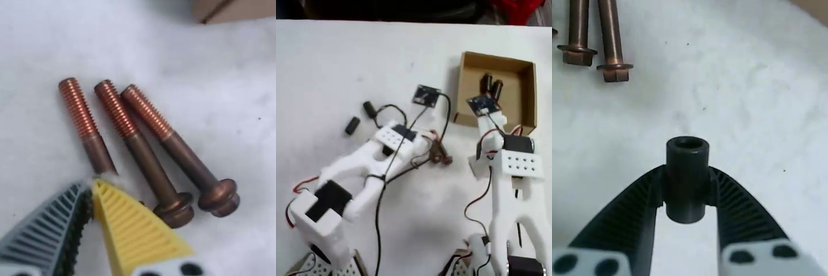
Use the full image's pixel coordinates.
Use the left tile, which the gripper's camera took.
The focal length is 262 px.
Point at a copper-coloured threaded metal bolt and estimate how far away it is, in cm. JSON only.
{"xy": [83, 127], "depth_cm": 12.1}
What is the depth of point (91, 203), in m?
0.118
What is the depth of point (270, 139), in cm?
13.7
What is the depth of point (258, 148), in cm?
13.7
